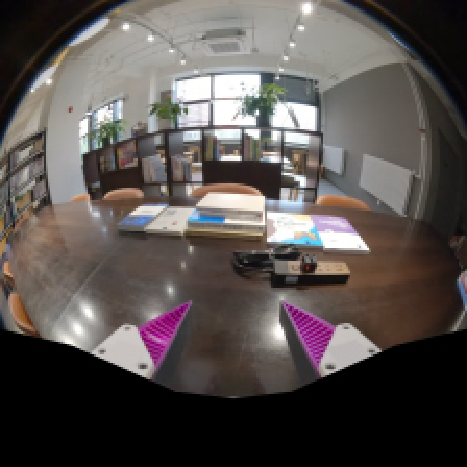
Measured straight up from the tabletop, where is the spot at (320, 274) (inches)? About 1.2 in.
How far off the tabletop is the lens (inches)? About 12.8 in.
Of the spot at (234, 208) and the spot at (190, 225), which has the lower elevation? The spot at (190, 225).
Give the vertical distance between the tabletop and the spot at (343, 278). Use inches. About 0.7 in.
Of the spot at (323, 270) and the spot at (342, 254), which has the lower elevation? The spot at (342, 254).
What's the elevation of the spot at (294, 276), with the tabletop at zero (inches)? About 1.0 in.
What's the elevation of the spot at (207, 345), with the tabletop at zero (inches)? About 0.0 in.
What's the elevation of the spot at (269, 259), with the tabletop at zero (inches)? About 0.7 in.
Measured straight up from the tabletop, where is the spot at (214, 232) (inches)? About 0.7 in.
